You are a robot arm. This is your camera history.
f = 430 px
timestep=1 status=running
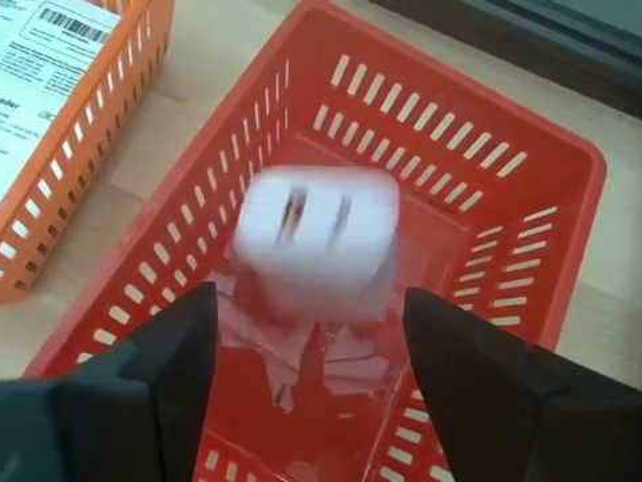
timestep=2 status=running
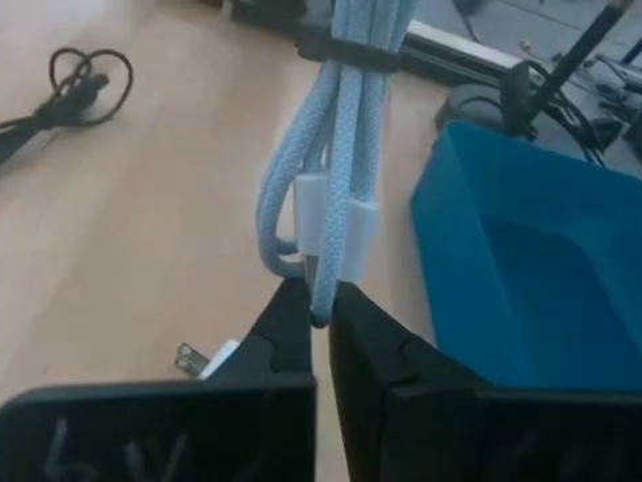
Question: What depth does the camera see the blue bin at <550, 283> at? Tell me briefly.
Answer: 34.8 centimetres, roughly.

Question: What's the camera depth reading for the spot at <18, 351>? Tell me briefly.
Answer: Approximately 18.2 centimetres.

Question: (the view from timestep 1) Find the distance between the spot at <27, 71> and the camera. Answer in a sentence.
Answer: The depth is 15.8 centimetres.

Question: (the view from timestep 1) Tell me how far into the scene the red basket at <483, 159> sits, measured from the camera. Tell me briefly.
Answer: Close to 16.7 centimetres.

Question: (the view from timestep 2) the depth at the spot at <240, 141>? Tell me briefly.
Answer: Somewhere near 33.5 centimetres.

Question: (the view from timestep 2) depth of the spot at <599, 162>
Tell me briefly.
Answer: 49.4 centimetres, roughly.

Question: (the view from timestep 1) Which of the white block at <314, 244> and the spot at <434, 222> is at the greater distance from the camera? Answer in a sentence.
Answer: I'd go with the spot at <434, 222>.

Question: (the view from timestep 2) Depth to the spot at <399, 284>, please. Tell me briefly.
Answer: 29.2 centimetres.

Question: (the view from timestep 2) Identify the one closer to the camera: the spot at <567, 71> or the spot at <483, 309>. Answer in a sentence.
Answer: That's the spot at <483, 309>.

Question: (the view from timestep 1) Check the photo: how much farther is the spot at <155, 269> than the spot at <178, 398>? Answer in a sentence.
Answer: Depth difference is 5.0 centimetres.

